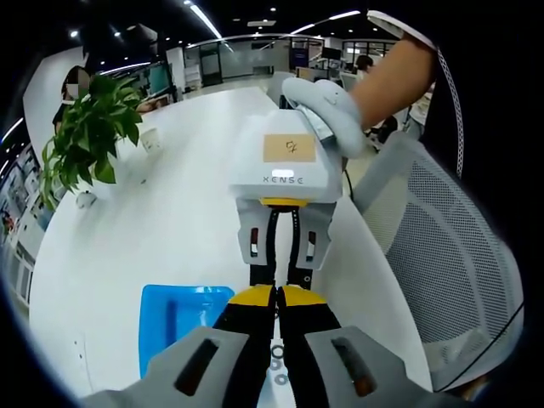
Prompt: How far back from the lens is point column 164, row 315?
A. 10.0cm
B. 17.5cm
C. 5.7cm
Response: B

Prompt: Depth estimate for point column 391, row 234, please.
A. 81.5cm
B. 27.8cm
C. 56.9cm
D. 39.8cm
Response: B

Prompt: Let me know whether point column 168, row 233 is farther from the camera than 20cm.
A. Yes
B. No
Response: A

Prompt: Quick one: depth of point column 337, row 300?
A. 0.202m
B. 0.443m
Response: A

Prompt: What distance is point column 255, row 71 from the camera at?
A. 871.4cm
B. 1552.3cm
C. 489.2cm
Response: C

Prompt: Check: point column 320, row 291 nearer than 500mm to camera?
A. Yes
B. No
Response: A

